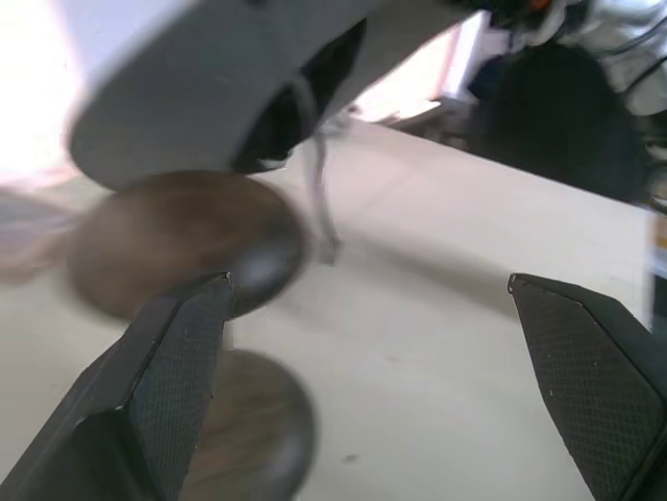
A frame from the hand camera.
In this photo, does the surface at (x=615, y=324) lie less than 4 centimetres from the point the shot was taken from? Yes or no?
no
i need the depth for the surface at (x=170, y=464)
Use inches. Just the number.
2.7
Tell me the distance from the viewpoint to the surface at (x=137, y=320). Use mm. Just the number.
72
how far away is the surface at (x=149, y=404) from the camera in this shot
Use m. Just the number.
0.063
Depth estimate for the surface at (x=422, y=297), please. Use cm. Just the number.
42.5
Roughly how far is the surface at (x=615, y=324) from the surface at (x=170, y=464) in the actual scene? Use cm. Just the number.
8.0
